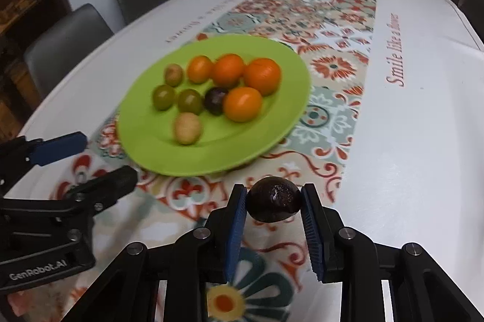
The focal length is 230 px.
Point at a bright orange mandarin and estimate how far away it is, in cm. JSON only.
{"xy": [263, 73], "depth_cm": 21.4}
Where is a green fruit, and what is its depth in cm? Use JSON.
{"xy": [189, 100], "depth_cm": 20.9}
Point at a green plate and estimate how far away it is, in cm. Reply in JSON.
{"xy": [226, 145], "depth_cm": 18.7}
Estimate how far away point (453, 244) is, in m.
0.124
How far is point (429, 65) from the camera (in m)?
0.274
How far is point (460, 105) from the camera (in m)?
0.220
